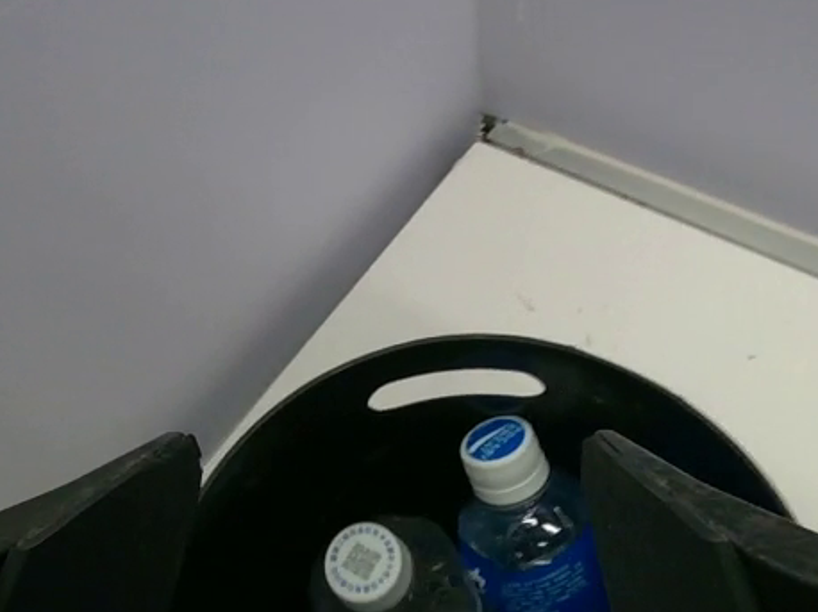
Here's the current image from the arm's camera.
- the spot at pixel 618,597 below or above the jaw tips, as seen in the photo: below
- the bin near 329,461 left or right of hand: left
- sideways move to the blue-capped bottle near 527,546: 50 mm right
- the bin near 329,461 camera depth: 269 mm
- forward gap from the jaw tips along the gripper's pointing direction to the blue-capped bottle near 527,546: 36 mm
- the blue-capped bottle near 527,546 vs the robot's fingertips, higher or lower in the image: lower
